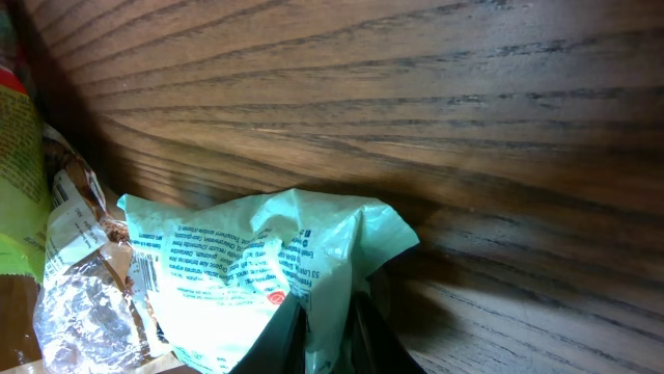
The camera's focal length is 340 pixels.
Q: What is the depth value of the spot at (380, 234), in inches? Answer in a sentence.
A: Relative to the camera, the spot at (380, 234) sits at a depth of 3.3 inches.
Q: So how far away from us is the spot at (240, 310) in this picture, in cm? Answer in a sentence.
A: The spot at (240, 310) has a depth from the camera of 10.3 centimeters.
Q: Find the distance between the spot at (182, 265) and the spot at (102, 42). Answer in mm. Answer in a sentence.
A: distance from the spot at (182, 265) to the spot at (102, 42) is roughly 98 millimeters
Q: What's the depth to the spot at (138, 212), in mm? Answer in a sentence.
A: In this image, the depth of the spot at (138, 212) is roughly 124 millimeters.
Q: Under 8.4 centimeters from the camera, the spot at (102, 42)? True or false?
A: false
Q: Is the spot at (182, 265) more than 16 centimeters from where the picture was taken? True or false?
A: false
